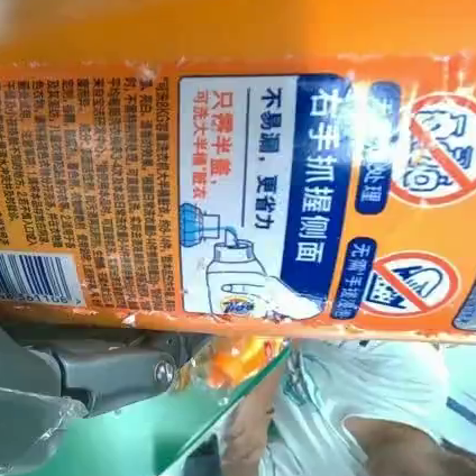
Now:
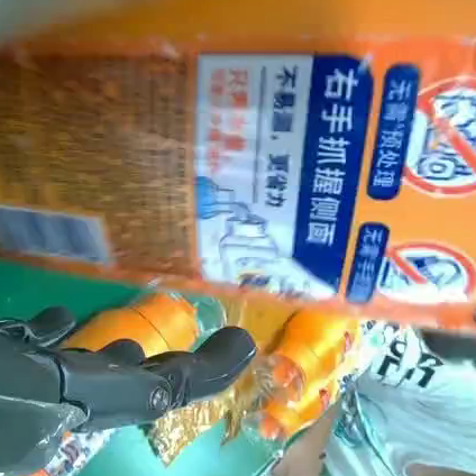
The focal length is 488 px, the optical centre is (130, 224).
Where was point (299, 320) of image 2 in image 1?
hidden
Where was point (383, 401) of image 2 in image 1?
[328, 361]
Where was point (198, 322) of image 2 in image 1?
hidden
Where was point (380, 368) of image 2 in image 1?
hidden
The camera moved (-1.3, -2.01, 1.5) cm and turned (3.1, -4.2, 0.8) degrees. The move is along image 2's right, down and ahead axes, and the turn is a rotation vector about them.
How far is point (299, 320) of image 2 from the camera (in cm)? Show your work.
Same point in image 1: hidden, so can't triangulate
Depth ~ 57.2 cm
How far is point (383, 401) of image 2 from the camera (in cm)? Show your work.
Same point in image 1: (328, 361)
Lens distortion: small
With the camera's turn undone = (328, 361) rotated by (-3.1, 4.2, -0.8) degrees = (377, 392)
Parallax in y = 392 - 401 = -9 px, too small to triangulate
Depth ~ 107.5 cm
